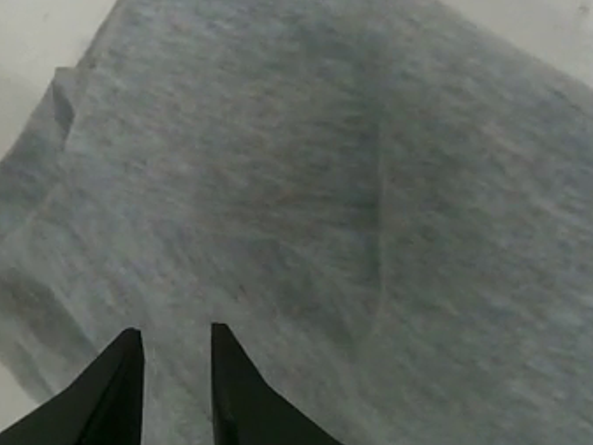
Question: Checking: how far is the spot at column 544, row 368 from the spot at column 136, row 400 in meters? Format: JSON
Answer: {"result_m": 0.084}

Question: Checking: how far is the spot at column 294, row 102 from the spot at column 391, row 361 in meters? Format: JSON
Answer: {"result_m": 0.065}

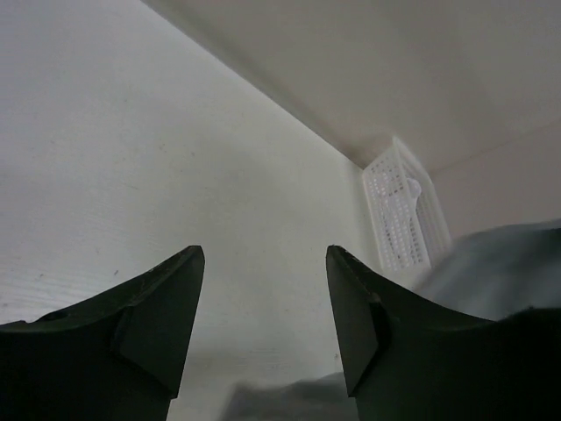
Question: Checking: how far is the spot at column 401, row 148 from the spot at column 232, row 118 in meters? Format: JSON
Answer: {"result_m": 0.457}

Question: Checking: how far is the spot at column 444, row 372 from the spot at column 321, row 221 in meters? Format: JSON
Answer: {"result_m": 0.540}

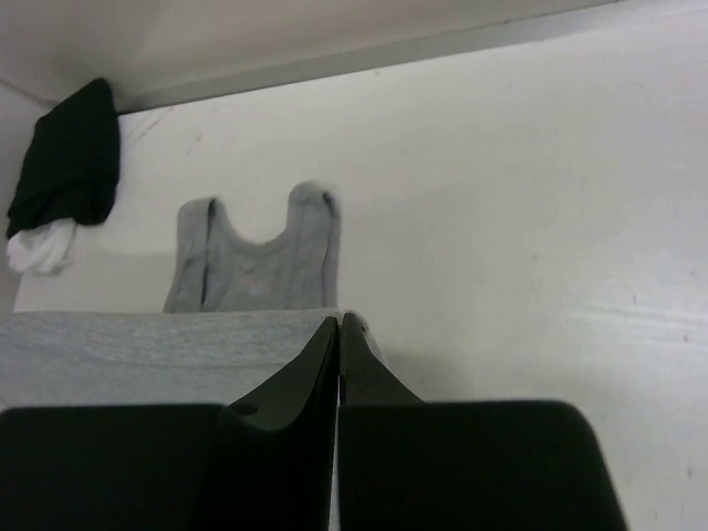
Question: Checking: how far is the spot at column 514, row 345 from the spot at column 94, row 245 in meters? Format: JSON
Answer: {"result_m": 0.493}

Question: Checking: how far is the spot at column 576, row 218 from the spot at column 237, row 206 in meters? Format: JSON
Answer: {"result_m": 0.296}

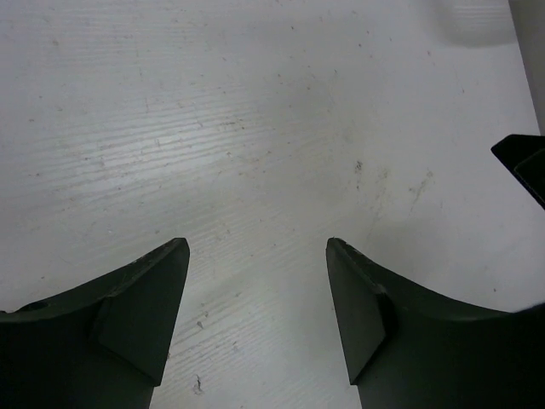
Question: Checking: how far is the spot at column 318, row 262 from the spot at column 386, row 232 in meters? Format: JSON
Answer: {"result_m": 0.079}

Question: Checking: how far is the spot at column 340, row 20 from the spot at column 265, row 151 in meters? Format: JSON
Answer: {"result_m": 0.144}

